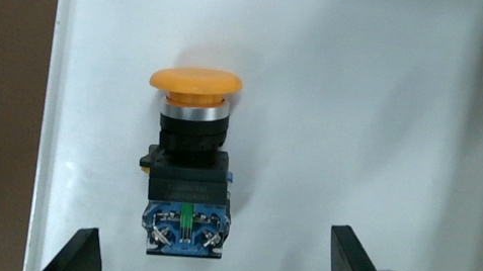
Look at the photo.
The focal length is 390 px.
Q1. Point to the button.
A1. column 191, row 160

